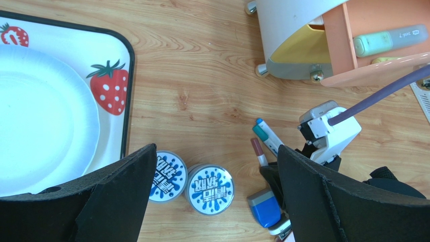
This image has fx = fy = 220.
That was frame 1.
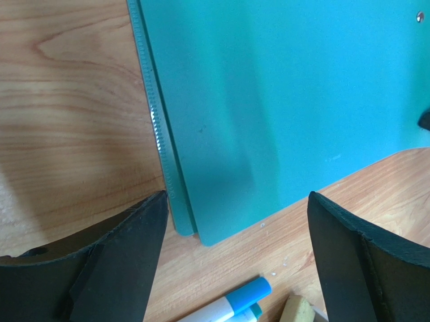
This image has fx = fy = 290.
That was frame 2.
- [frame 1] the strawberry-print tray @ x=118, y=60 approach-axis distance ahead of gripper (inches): 8
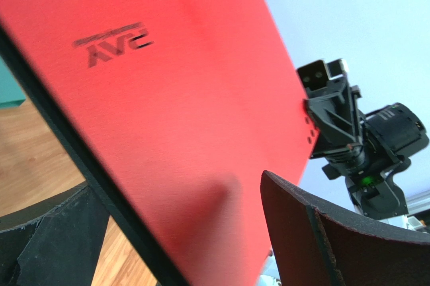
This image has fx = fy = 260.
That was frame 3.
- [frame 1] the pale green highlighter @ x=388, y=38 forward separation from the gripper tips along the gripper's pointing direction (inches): 5
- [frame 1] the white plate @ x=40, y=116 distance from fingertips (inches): 11
